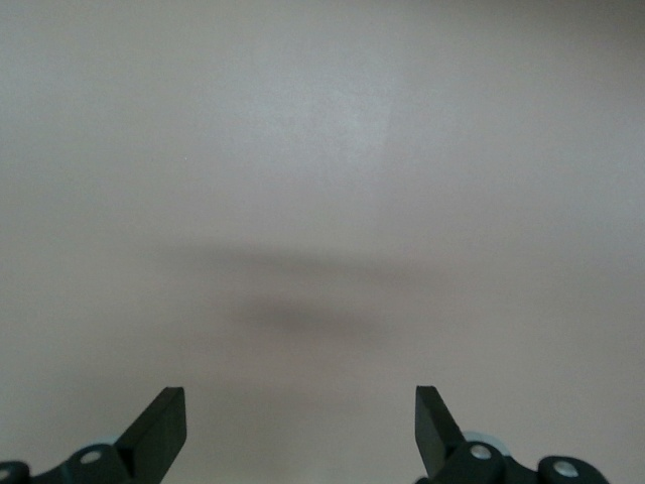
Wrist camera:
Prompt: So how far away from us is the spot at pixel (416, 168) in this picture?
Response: 0.535 metres.

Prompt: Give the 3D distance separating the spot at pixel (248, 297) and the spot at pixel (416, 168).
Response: 0.301 metres.

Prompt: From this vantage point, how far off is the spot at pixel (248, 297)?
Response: 0.572 metres.

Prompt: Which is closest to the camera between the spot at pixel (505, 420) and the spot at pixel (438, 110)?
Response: The spot at pixel (438, 110).

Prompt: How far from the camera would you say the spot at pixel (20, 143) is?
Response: 0.529 metres.

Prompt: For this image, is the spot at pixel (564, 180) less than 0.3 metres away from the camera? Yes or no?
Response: No.

